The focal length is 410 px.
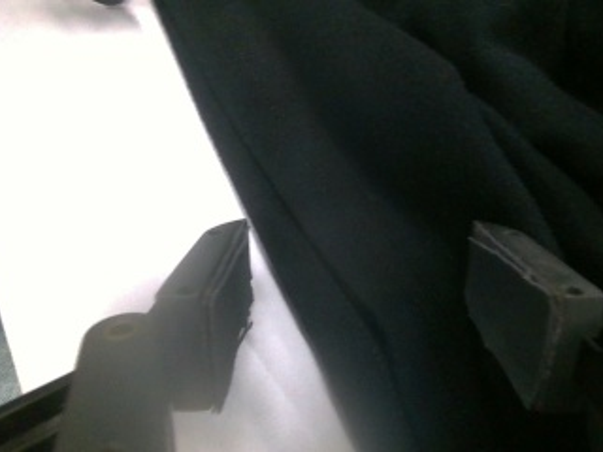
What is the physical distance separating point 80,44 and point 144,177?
6.9 centimetres

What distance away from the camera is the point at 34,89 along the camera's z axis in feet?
0.50

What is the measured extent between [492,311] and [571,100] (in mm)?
90

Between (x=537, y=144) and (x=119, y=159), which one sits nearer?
(x=537, y=144)

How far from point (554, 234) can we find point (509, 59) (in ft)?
0.21

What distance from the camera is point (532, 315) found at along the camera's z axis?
7.1 centimetres

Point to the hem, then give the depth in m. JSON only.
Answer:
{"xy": [319, 274], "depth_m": 0.116}

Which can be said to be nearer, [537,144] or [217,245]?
[217,245]

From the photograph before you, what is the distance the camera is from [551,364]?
0.07 meters

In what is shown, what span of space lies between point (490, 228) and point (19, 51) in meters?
0.18

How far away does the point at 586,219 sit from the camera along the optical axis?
0.355 feet

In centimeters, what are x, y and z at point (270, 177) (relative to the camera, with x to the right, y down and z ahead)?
(-0.9, -1.5, 12.7)

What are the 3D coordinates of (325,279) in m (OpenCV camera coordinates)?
(0.007, 0.015, 0.114)

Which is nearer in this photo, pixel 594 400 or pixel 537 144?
pixel 594 400

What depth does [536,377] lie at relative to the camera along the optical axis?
2.72 inches

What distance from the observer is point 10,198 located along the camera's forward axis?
0.13 meters

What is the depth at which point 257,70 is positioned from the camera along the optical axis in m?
0.14

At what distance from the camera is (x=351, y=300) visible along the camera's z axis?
0.359 feet
